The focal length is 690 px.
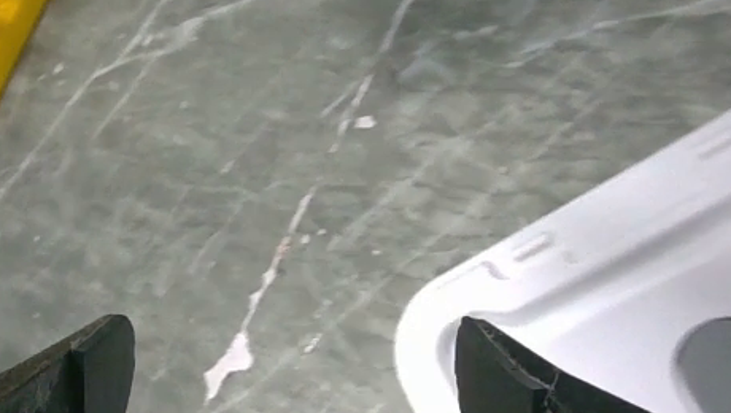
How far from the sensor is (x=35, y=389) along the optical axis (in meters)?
0.10

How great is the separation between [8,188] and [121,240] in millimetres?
98

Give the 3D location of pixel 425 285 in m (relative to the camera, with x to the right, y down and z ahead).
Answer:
(0.025, 0.034, 0.295)

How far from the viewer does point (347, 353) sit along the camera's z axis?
0.989 ft

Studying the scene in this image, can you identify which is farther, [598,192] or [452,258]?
[452,258]

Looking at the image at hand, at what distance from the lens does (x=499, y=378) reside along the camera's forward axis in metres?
0.11

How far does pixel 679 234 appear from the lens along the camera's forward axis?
25.0cm

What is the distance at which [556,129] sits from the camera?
0.29 m

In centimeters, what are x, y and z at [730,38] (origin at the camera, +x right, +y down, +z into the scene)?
(13.5, -6.2, 27.0)

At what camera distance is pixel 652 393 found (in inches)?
9.50

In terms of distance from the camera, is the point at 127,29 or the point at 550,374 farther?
the point at 127,29

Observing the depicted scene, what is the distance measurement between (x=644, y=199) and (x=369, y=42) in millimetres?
142

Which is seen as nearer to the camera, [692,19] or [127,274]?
[692,19]

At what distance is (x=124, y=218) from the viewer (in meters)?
0.36

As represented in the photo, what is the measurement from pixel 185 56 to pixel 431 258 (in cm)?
17.7

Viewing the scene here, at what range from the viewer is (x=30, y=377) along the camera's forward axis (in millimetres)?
101

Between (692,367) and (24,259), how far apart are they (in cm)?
34.4

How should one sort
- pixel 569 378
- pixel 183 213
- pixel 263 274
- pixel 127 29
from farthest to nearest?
pixel 127 29
pixel 183 213
pixel 263 274
pixel 569 378

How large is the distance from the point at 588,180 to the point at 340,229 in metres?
0.11

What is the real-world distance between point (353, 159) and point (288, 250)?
0.171ft

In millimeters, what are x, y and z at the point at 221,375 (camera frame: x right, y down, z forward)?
(-69, 81, 323)

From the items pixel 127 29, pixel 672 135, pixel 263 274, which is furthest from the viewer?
pixel 127 29

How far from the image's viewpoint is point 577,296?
0.847ft
